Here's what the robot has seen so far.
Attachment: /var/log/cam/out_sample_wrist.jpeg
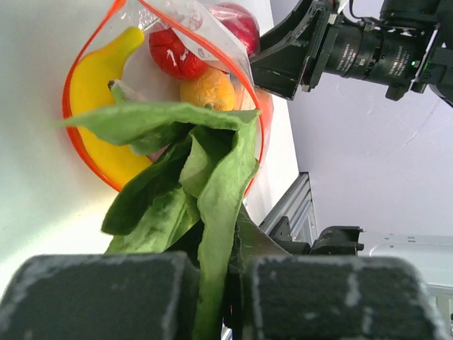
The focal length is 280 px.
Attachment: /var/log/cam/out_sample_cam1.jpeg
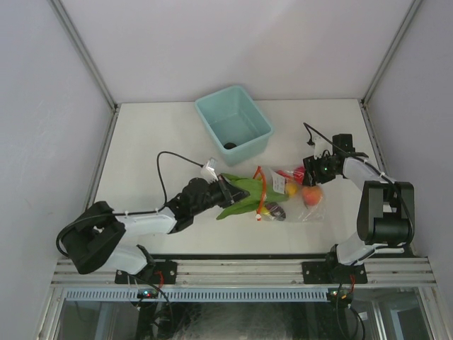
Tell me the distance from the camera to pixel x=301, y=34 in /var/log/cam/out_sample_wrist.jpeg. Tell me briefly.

Pixel x=301, y=34 in /var/log/cam/out_sample_wrist.jpeg is at a depth of 28.4 centimeters.

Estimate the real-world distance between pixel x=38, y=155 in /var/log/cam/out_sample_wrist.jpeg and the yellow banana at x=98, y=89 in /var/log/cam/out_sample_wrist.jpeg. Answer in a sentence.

As the crow flies, pixel x=38, y=155 in /var/log/cam/out_sample_wrist.jpeg to the yellow banana at x=98, y=89 in /var/log/cam/out_sample_wrist.jpeg is 6.0 centimeters.

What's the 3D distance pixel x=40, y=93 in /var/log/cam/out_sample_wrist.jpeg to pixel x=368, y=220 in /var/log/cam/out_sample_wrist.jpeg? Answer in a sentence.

Between pixel x=40, y=93 in /var/log/cam/out_sample_wrist.jpeg and pixel x=368, y=220 in /var/log/cam/out_sample_wrist.jpeg, the distance is 72.2 centimeters.

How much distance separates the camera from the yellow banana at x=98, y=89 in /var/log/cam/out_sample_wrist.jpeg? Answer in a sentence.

As far as I can tell, the yellow banana at x=98, y=89 in /var/log/cam/out_sample_wrist.jpeg is 20.3 centimeters from the camera.

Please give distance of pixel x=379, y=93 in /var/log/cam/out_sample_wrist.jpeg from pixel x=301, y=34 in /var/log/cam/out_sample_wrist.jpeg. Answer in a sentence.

A string stretched from pixel x=379, y=93 in /var/log/cam/out_sample_wrist.jpeg to pixel x=301, y=34 in /var/log/cam/out_sample_wrist.jpeg would measure 40.2 centimeters.

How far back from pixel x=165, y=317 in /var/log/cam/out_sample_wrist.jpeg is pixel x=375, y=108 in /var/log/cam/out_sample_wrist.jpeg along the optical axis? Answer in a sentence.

From the viewpoint, pixel x=375, y=108 in /var/log/cam/out_sample_wrist.jpeg is farther than pixel x=165, y=317 in /var/log/cam/out_sample_wrist.jpeg by approximately 57.9 centimeters.

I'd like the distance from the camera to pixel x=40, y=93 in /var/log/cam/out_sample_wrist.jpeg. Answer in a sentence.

The z-distance from the camera to pixel x=40, y=93 in /var/log/cam/out_sample_wrist.jpeg is 18.8 centimeters.

